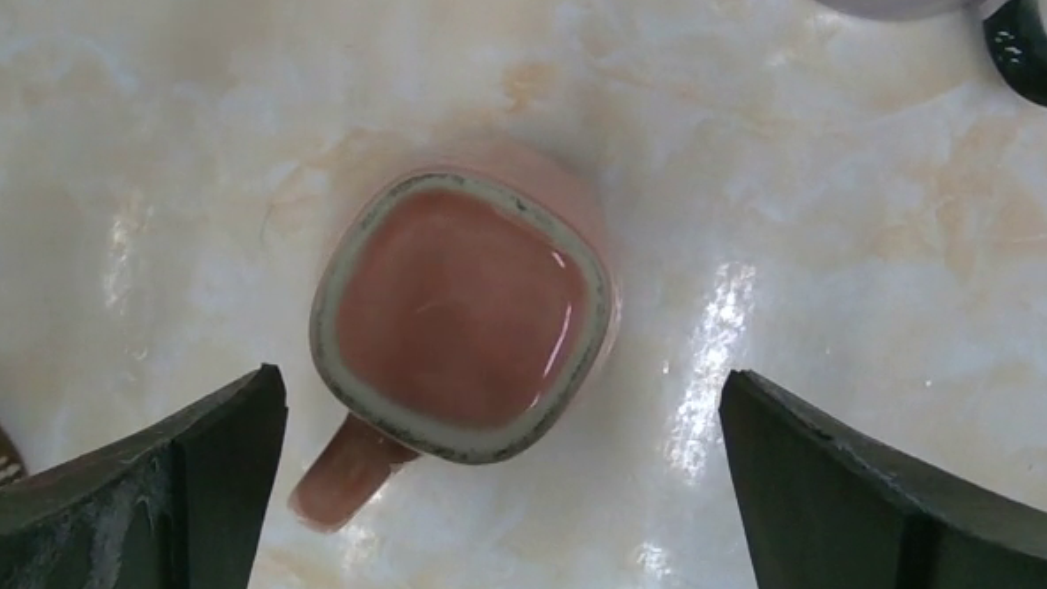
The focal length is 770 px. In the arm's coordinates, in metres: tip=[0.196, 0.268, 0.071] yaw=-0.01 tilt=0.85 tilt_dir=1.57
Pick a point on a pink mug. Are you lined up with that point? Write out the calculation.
Pink mug: pixel (462, 317)
Spot straight below the gripper: (503, 387)
Error right in the image ≈ -0.008 m
Error up in the image ≈ 0.014 m
Image right, in the arm's axes = (cos(yaw), sin(yaw)) = (cos(-0.01), sin(-0.01)) = (1.000, -0.010)
Image up, in the arm's axes = (-sin(yaw), cos(yaw)) = (0.010, 1.000)
Move = error right · image right + error up · image up = -0.008 · (1.000, -0.010) + 0.014 · (0.010, 1.000) = (-0.008, 0.014) m
Target = tip + move = (0.196, 0.268) + (-0.008, 0.014) = (0.188, 0.282) m
Length of the move = √((-0.008)² + 0.014²) = 0.016 m
Lined up (within 0.02 m)? 0.016 < 0.02, so yes
